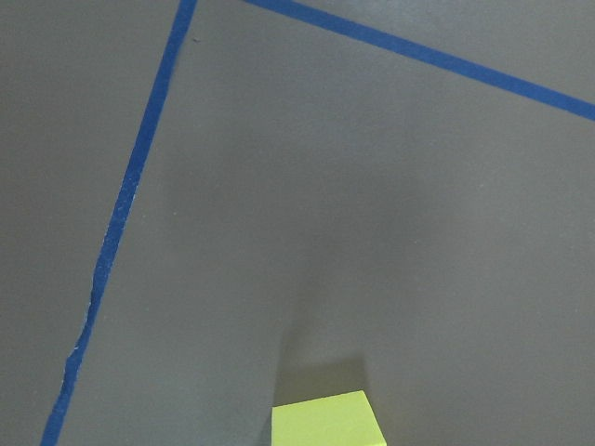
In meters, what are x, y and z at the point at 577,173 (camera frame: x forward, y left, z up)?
(0.283, -0.185, 0.032)

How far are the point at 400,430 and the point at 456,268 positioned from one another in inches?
4.43

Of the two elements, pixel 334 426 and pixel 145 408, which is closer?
pixel 334 426

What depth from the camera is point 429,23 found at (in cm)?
27.5

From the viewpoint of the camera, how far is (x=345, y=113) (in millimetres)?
274

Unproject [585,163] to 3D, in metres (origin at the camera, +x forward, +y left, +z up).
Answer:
(0.283, -0.190, 0.039)

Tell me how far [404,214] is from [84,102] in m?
0.214

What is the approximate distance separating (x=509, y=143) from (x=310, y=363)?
0.635ft

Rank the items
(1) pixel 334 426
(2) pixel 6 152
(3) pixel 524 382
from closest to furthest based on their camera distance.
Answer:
(1) pixel 334 426 → (2) pixel 6 152 → (3) pixel 524 382

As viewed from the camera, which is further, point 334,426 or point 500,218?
point 500,218

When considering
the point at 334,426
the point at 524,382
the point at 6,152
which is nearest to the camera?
the point at 334,426

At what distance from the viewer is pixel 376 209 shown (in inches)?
10.92

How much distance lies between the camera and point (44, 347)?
0.885ft

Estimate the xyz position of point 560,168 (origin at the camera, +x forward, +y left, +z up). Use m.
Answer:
(0.282, -0.173, 0.035)

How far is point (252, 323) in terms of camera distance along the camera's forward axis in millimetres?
275

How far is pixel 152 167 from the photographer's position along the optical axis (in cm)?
26.9

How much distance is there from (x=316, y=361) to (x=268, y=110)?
165 mm

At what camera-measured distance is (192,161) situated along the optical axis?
0.270 metres

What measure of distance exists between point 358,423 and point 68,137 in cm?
24.4

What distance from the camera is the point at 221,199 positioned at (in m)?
0.272

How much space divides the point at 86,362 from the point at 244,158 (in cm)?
16.4

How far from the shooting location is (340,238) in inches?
10.90

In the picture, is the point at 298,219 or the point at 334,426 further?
the point at 298,219
